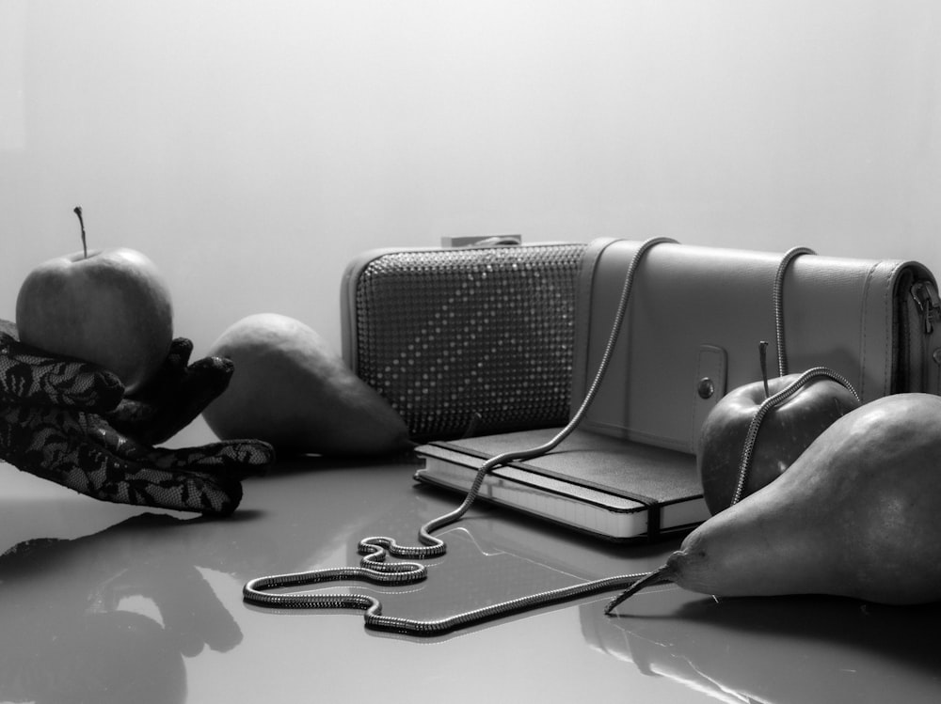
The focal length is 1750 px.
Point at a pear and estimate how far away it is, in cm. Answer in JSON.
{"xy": [299, 394], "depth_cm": 95.2}
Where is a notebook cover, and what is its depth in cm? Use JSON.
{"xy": [582, 471], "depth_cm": 82.4}
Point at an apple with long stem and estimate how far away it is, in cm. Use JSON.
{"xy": [99, 309], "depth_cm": 80.2}
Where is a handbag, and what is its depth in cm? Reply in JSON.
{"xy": [465, 335], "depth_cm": 99.1}
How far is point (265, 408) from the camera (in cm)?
95.2
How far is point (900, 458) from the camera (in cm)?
67.0
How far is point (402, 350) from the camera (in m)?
0.98
